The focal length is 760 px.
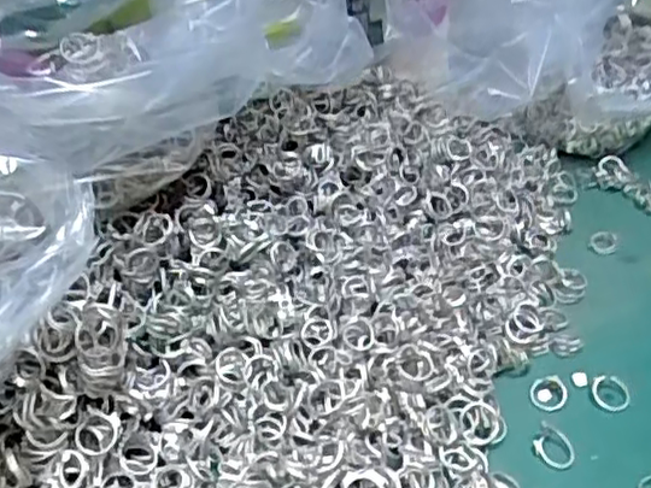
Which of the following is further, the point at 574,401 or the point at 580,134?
the point at 580,134

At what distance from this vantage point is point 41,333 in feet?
1.255

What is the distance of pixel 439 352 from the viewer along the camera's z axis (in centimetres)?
44.9

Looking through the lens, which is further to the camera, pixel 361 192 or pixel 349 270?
pixel 361 192

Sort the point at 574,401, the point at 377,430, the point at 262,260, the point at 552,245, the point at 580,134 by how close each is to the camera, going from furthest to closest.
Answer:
the point at 580,134 → the point at 552,245 → the point at 262,260 → the point at 574,401 → the point at 377,430

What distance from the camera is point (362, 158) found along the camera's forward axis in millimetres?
592

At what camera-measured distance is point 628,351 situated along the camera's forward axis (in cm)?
48.2

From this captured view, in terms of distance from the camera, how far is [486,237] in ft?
1.797

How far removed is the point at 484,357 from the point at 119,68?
277 millimetres

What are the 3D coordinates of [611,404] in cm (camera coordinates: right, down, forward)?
(16.8, 9.4, 44.6)

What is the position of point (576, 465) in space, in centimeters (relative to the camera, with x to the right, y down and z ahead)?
(13.5, 11.9, 41.2)

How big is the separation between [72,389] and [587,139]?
1.577ft

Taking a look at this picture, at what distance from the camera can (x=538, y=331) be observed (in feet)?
1.581

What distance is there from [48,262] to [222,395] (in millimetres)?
140

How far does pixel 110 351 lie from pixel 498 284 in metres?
0.257

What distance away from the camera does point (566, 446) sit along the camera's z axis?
42.1 cm

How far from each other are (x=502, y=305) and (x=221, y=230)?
0.186m

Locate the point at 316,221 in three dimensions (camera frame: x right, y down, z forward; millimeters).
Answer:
(-6, -17, 551)

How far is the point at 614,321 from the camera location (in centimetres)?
50.4

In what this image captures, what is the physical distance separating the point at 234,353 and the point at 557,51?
394 millimetres

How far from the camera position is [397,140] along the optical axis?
0.623 metres

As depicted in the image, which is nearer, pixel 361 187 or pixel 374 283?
pixel 374 283

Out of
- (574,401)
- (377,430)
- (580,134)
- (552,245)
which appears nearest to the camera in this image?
(377,430)
